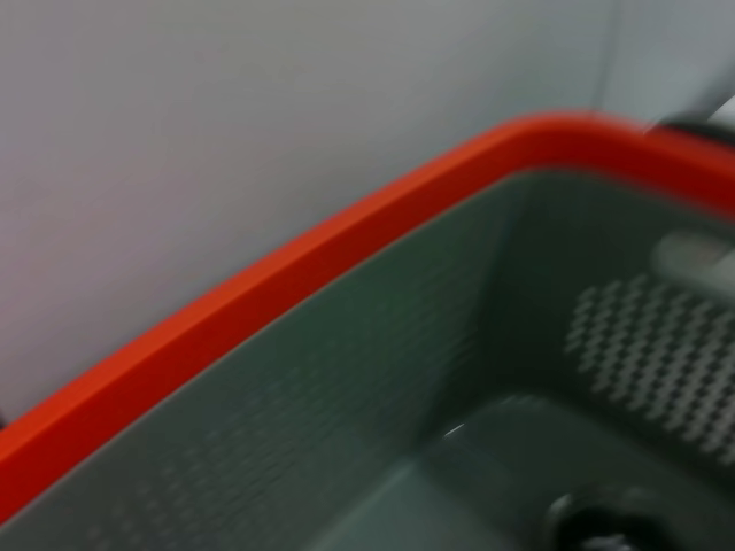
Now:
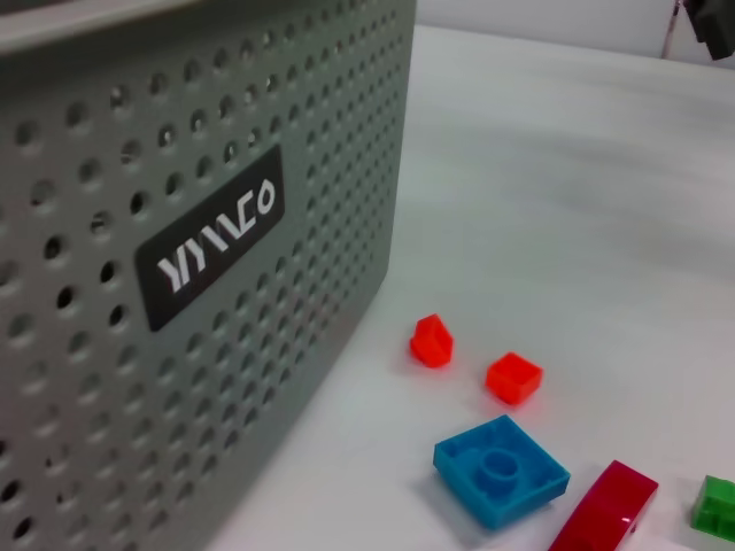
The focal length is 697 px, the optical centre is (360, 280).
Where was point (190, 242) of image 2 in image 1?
out of view
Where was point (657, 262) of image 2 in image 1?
out of view
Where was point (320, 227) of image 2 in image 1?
out of view
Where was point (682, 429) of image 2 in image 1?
out of view
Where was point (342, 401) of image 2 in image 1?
out of view
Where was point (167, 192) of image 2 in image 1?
out of view
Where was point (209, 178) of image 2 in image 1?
out of view
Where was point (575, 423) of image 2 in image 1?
out of view
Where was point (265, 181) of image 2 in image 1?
out of view
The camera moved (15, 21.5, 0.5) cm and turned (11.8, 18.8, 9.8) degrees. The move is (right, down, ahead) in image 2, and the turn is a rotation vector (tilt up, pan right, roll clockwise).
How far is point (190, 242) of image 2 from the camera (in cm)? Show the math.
Match in image 1: out of view, so can't triangulate
Depth by eye ≈ 15.3 cm
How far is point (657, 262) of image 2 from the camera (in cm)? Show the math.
Match in image 1: out of view, so can't triangulate
Depth by eye ≈ 37.0 cm
